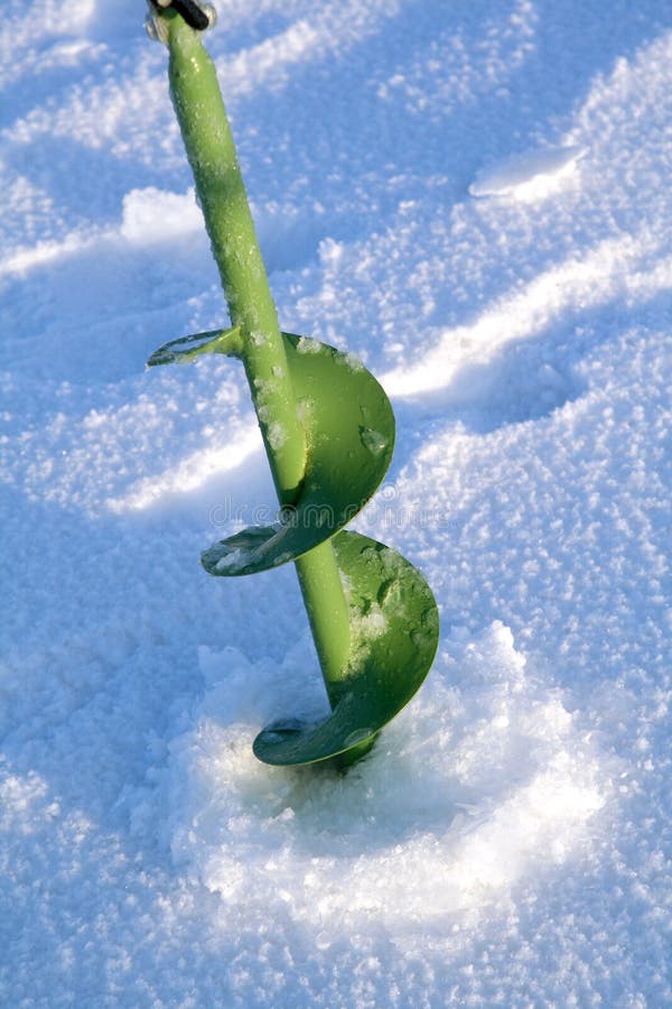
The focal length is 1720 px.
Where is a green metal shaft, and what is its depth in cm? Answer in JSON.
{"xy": [257, 324], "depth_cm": 114.2}
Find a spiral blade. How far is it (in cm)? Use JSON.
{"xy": [329, 465], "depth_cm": 121.3}
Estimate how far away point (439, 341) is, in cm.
174.0
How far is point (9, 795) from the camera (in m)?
1.36
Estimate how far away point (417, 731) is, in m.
1.36
